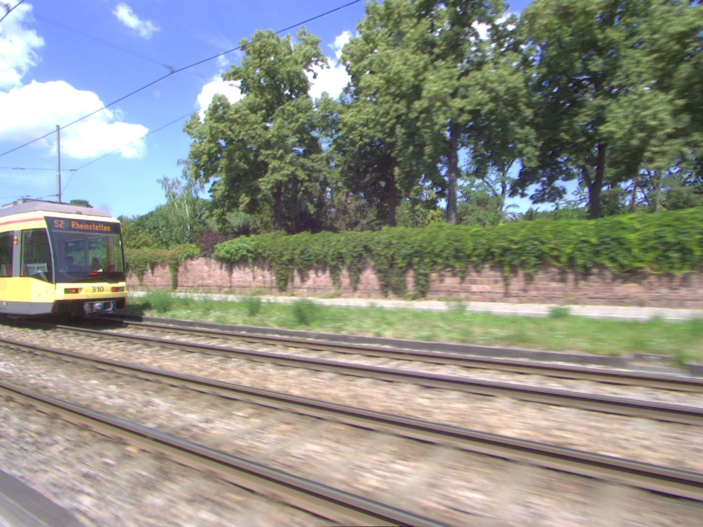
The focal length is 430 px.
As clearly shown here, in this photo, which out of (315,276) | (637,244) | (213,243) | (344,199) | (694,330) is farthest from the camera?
(344,199)

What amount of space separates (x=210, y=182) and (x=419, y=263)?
54.6 ft

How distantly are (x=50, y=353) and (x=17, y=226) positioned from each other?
5.95 m

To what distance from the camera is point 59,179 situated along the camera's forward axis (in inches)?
1300

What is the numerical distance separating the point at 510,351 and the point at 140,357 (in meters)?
6.60

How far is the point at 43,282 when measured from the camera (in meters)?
11.7

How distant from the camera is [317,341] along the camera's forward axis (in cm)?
949

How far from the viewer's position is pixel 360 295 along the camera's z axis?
18535 millimetres

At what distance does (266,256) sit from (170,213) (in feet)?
108

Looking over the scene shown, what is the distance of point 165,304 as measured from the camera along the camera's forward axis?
46.3 ft

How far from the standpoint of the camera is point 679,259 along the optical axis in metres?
12.1

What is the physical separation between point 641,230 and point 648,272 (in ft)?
4.14

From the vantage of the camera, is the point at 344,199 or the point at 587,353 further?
the point at 344,199

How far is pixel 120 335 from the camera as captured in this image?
33.2 feet

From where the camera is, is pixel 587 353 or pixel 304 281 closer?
pixel 587 353

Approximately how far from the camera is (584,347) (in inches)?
271

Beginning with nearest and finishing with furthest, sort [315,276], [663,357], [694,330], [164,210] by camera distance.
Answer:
[663,357] < [694,330] < [315,276] < [164,210]

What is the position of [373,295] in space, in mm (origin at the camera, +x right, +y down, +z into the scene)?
(952, 1312, 18182)

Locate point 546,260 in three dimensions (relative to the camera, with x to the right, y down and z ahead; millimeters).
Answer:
(6591, -87, 14266)

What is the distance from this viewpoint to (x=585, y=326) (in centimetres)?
793

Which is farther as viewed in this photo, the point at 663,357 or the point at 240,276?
the point at 240,276

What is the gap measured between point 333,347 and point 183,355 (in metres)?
2.71

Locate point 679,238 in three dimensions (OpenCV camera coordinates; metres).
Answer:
(9.41, -0.69, 11.98)
